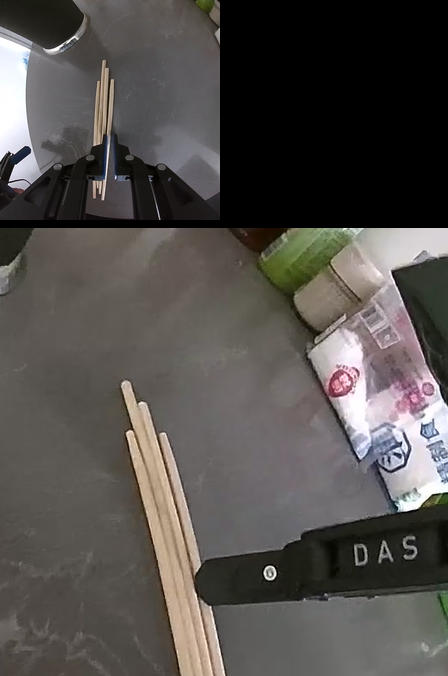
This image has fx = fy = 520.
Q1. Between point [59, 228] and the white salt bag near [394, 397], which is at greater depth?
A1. The white salt bag near [394, 397] sits farther back.

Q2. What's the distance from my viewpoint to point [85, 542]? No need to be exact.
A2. Looks like 19 cm.

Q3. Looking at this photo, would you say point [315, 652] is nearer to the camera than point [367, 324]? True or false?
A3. true

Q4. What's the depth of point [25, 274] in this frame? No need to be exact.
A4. That's 26 cm.

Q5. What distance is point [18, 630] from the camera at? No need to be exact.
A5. Depth: 15 cm.

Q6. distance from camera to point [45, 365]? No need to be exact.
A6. That's 23 cm.

